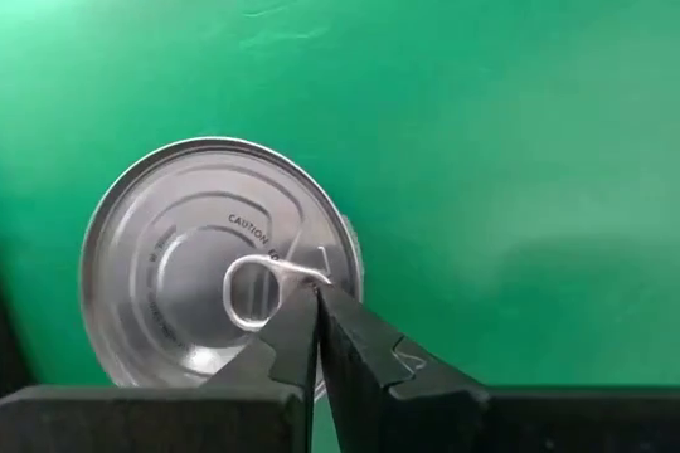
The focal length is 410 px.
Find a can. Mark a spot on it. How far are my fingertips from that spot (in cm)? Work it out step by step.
Where the fingertips would meet: at (318, 301), depth ≈ 11.0 cm
Can: at (214, 201), depth ≈ 11.2 cm
Ahead = object depth - fingertip depth = 11.2 - 11.0 = 0.2 cm
Right of the fingertips ≈ -2.8 cm
Down from the fingertips ≈ -2.7 cm
Total distance = sqrt(ahead^2 + right^2 + down^2) = sqrt(0.2^2 + (-2.8)^2 + (-2.7)^2) = 3.9 cm
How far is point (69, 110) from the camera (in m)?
0.165
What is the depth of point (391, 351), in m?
0.068
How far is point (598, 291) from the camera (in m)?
0.116
